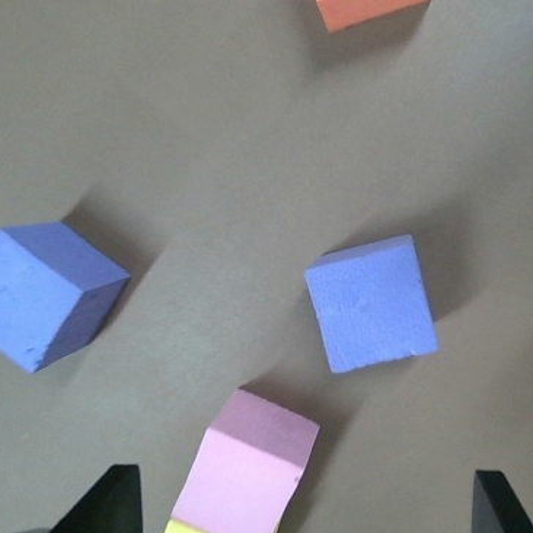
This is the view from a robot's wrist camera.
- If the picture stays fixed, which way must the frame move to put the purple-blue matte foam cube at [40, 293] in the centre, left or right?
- Left.
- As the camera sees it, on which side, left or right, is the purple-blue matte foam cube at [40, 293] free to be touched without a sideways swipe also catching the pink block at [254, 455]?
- Left.
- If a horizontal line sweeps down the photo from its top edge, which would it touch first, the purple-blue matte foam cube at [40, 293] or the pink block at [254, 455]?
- The purple-blue matte foam cube.
